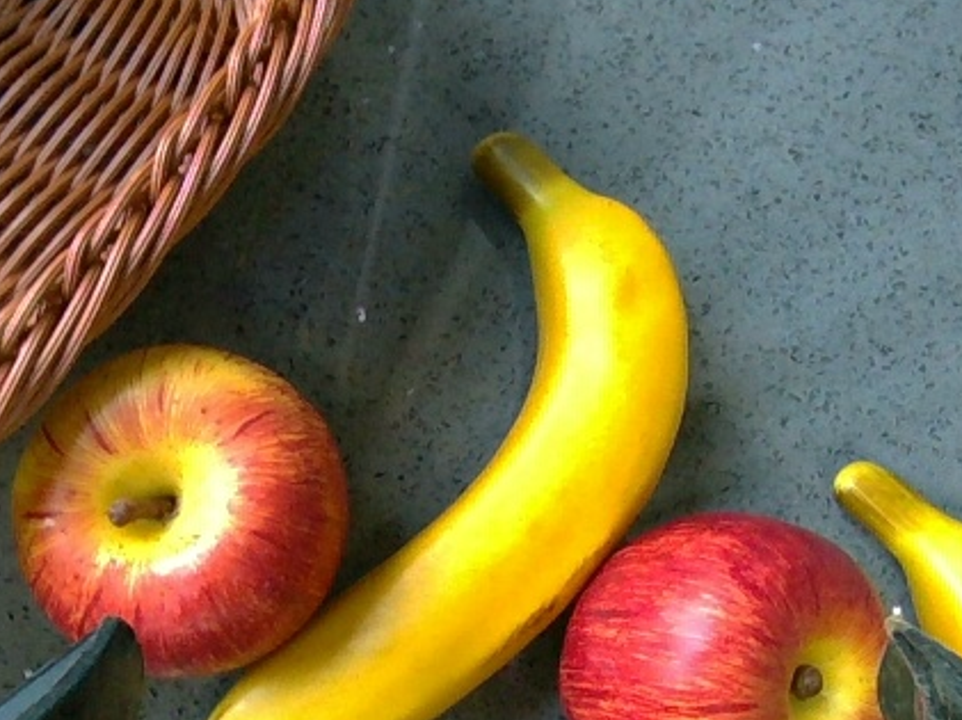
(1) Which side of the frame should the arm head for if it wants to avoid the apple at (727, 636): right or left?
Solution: left
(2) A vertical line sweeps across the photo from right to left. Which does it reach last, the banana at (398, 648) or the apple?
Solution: the banana
